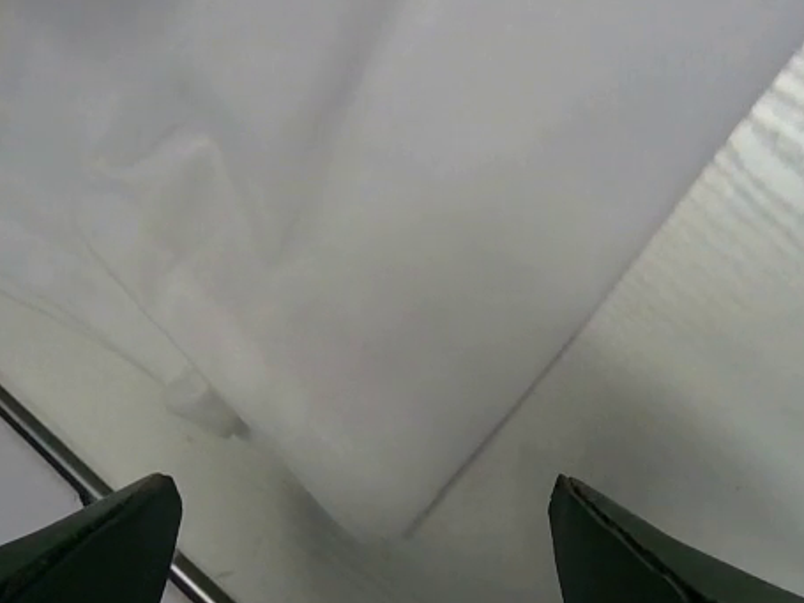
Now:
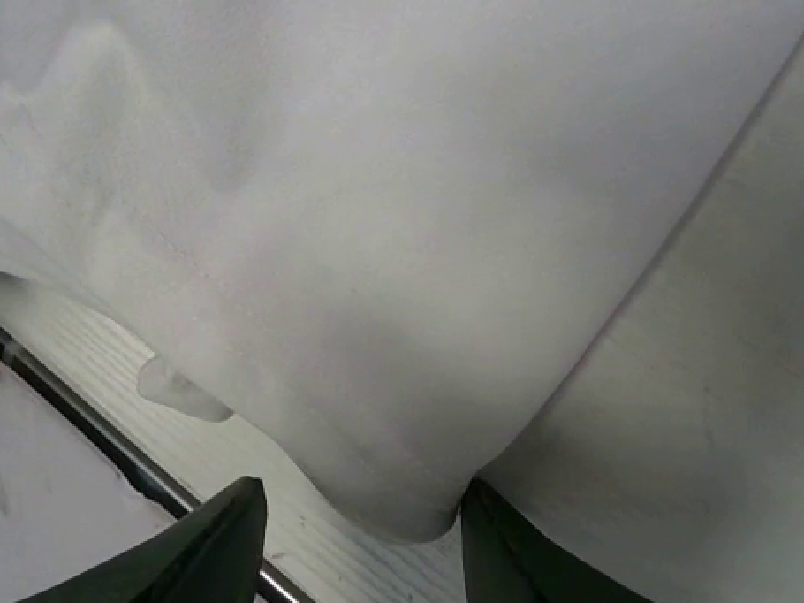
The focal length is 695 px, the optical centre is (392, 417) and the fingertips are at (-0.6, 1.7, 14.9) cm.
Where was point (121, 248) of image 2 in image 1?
[185, 290]
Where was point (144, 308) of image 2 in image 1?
[194, 334]
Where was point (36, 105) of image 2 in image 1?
[131, 182]
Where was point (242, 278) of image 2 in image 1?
[274, 332]
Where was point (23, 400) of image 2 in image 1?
out of view
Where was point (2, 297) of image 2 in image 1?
out of view
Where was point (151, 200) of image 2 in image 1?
[214, 263]
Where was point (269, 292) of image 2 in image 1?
[294, 345]
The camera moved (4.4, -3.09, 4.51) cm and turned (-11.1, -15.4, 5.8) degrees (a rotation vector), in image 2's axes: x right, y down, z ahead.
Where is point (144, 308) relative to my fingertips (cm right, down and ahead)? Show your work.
In image 1: (194, 334)
Lens distortion: small
Without the rotation = (194, 334) rotated by (11.1, 15.4, -5.8) degrees = (368, 210)
Disparity in x = 368 - 144 = 224 px
Pixels from centre = 368 - 392 = -24 px
Depth = (focal length × move right - pixels from centre × move ahead) / disparity = (695 × 4.4 - (-24) × 4.51) / 224 = (3058 - (-108.24)) / 224 = 3166.24 / 224 = 14.1 cm
Right of the camera = (x - centre x) × depth / focal length = (144 - 392) × 14.1 / 695 = -5.0 cm
Down from the camera = (y - centre y) × depth / focal length = (308 - 417) × 14.1 / 695 = -2.2 cm
From the fingertips = (right, down, depth) - fingertips = (-5.0, -2.2, 14.1) - (-0.6, 1.7, 14.9) = (-4.4, -3.9, -0.8) cm
Between the fingers? no
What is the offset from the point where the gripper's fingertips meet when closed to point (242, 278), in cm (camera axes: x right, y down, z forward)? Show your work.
In image 1: (274, 332)
Lens distortion: small
Without the rotation = (274, 332) rotated by (11.1, 15.4, -5.8) degrees = (446, 195)
Disparity in x = 446 - 242 = 204 px
Pixels from centre = 446 - 392 = 54 px
Depth = (focal length × move right - pixels from centre × move ahead) / disparity = (695 × 4.4 - 54 × 4.51) / 204 = (3058 - 243.54) / 204 = 2814.46 / 204 = 13.8 cm
Right of the camera = (x - centre x) × depth / focal length = (242 - 392) × 13.8 / 695 = -3.0 cm
Down from the camera = (y - centre y) × depth / focal length = (278 - 417) × 13.8 / 695 = -2.8 cm
From the fingertips = (right, down, depth) - fingertips = (-3.0, -2.8, 13.8) - (-0.6, 1.7, 14.9) = (-2.4, -4.5, -1.1) cm
Between the fingers? no
